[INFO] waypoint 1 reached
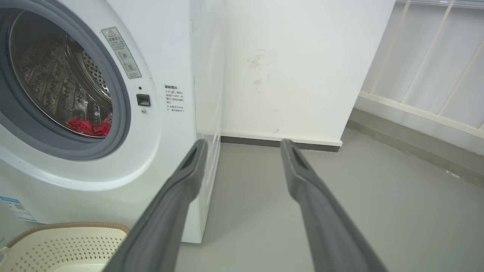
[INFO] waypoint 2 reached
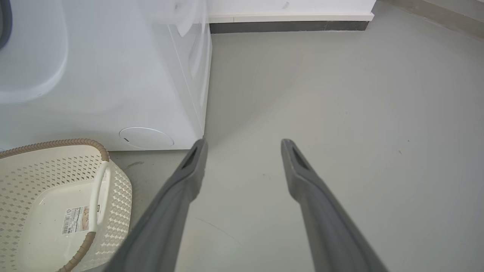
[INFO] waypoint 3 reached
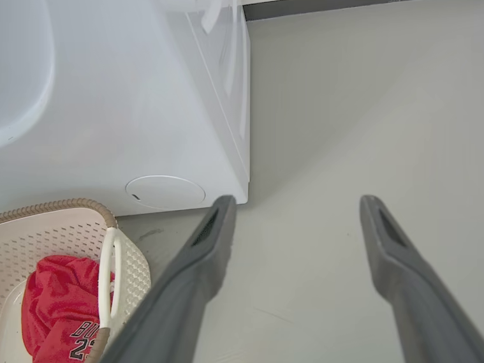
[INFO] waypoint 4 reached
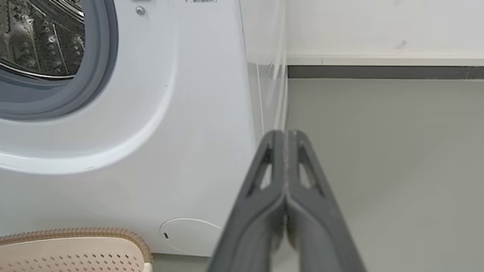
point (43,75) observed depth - 56.1 cm.
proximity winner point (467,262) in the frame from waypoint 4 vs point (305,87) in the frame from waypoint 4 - Point (467,262) in the frame from waypoint 4.
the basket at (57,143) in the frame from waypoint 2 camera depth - 35.4 cm.
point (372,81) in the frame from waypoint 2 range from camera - 64.6 cm.
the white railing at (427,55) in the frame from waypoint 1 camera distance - 106.1 cm.
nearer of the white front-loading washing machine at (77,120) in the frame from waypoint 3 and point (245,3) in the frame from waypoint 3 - The white front-loading washing machine at (77,120) in the frame from waypoint 3.
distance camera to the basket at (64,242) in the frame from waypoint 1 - 47.0 cm.
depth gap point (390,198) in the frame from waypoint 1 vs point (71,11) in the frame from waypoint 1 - 54.1 cm.
